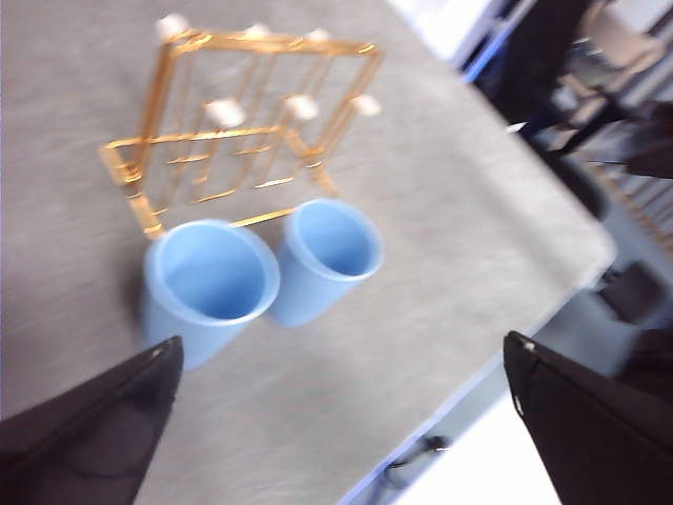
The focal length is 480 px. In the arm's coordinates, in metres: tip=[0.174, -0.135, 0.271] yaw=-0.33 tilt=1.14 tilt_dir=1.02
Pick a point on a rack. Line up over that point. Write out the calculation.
Rack: pixel (269, 42)
Going straight down, the gripper lands: below the image
Offset right in the image ~ -0.029 m
Offset up in the image ~ 0.326 m
Image right, in the arm's axes = (cos(yaw), sin(yaw)) = (cos(-0.33), sin(-0.33)) = (0.946, -0.324)
Image up, in the arm's axes = (-sin(yaw), cos(yaw)) = (0.324, 0.946)
Move = offset right * image right + offset up * image up = -0.029 * (0.946, -0.324) + 0.326 * (0.324, 0.946) = (0.078, 0.318) m
Goal = tip + move = (0.174, -0.135) + (0.078, 0.318) = (0.252, 0.183) m
Length of the move = sqrt(0.078**2 + 0.318**2) = 0.327 m
Lined up already (within 0.02 m)? 0.327 >= 0.02, so no
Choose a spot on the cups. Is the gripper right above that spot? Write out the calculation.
Cups: pixel (210, 278)
Going straight down, the gripper lands: below the image
Offset right in the image ~ -0.019 m
Offset up in the image ~ 0.169 m
Image right, in the arm's axes = (cos(yaw), sin(yaw)) = (cos(-0.33), sin(-0.33)) = (0.946, -0.324)
Image up, in the arm's axes = (-sin(yaw), cos(yaw)) = (0.324, 0.946)
Move = offset right * image right + offset up * image up = -0.019 * (0.946, -0.324) + 0.169 * (0.324, 0.946) = (0.037, 0.166) m
Goal = tip + move = (0.174, -0.135) + (0.037, 0.166) = (0.211, 0.031) m
Length of the move = sqrt(0.037**2 + 0.166**2) = 0.170 m
Lined up (within 0.02 m)? 0.170 >= 0.02, so no
